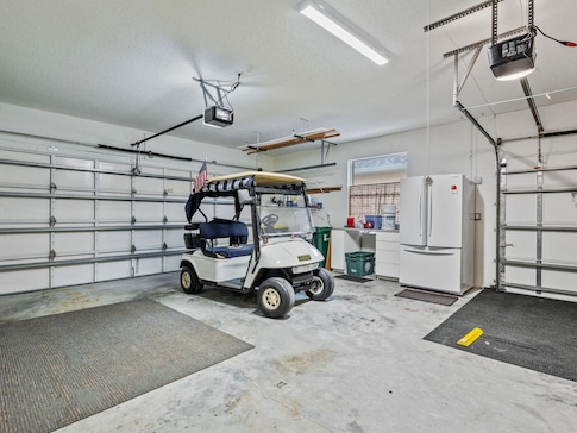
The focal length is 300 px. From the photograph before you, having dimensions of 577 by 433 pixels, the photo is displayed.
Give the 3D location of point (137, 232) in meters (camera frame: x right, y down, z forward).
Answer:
(-3.32, 0.35, 6.67)

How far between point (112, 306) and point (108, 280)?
2.07 m

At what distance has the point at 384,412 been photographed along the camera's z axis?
6.65ft

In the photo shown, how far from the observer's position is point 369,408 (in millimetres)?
2066

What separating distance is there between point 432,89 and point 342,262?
13.4 feet

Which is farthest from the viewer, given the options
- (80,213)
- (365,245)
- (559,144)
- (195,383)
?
(365,245)

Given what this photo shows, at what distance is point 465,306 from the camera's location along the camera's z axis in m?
4.39

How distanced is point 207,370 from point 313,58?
348 centimetres

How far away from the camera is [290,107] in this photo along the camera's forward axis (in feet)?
17.1

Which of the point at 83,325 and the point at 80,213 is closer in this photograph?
the point at 83,325

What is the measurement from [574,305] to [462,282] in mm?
1542

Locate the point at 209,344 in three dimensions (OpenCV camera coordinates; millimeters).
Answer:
(-808, 1330, 3121)

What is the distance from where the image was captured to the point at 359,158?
7.34 meters

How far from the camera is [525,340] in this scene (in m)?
3.16

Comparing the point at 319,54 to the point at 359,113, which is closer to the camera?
the point at 319,54

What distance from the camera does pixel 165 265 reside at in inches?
282

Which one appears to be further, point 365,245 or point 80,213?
point 365,245

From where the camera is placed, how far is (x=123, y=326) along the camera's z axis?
3.67 meters

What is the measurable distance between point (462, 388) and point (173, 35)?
13.8ft

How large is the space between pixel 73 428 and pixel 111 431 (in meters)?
0.25

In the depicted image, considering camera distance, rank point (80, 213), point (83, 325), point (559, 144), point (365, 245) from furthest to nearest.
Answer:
point (365, 245)
point (80, 213)
point (559, 144)
point (83, 325)

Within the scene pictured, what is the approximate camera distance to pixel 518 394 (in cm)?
220

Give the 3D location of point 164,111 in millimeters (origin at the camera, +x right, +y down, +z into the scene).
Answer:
(-2216, -1901, 5425)
